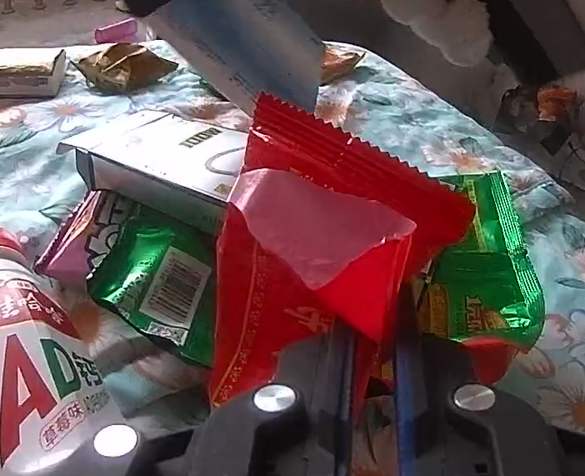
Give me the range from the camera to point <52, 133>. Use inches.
13.3 in
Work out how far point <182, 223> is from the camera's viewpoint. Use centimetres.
25.4 cm
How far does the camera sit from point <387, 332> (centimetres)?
10.4 cm
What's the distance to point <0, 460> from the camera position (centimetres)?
13.5 cm
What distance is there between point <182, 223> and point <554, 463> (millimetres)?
217 mm
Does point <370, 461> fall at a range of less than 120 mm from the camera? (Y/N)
N
